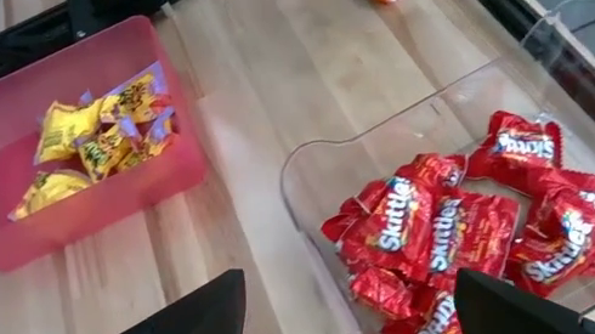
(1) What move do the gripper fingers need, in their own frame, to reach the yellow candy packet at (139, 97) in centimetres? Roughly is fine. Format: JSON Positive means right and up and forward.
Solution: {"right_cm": -21, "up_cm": 3, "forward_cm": 34}
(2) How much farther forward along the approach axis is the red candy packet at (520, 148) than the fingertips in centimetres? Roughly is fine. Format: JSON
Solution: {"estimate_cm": 22}
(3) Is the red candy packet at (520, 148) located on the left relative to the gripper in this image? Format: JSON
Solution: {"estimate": false}
